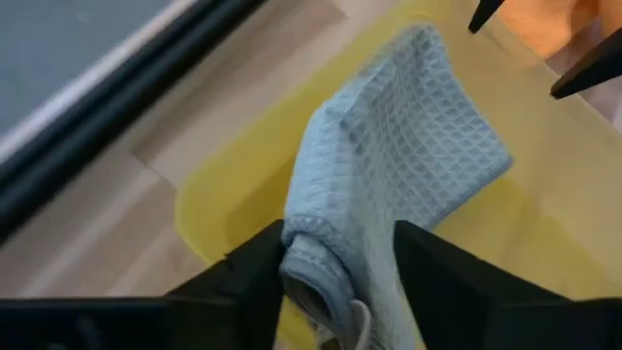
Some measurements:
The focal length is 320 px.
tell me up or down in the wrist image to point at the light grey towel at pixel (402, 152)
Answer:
Up.
